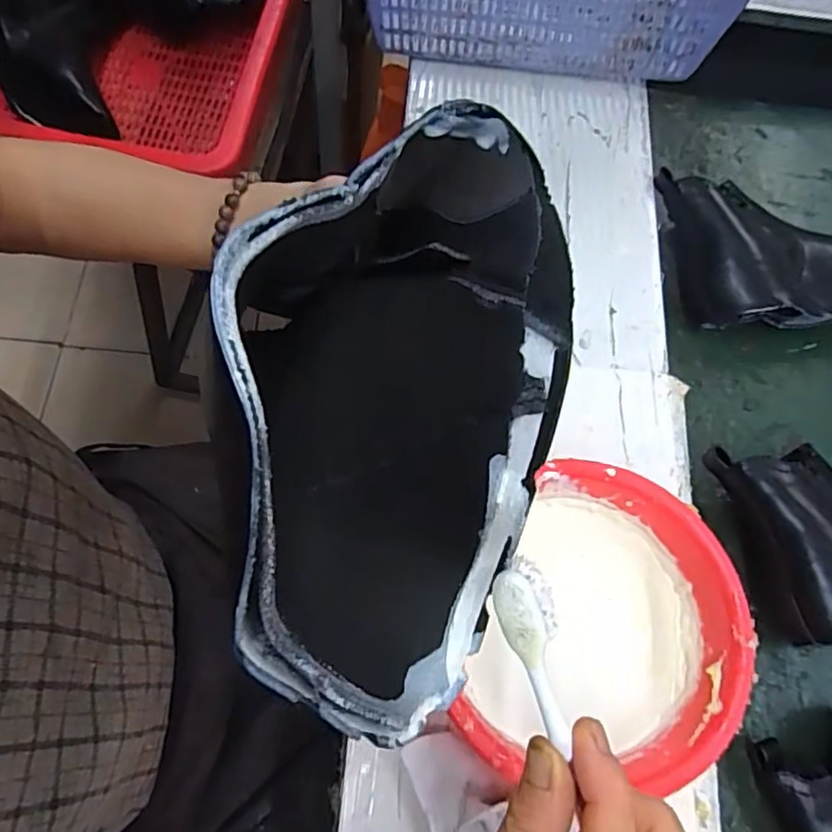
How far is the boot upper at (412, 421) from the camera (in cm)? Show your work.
Endpoints: (390, 141), (407, 743)
True size ≈ 20.2 cm
Size in pixels = √((407 − 390)² + (743 − 141)²) = 602 px
Focal length ≈ 620 px
Depth = focal length × true size / size in pixels = 620 × 20.2 / 602 = 20.8 cm
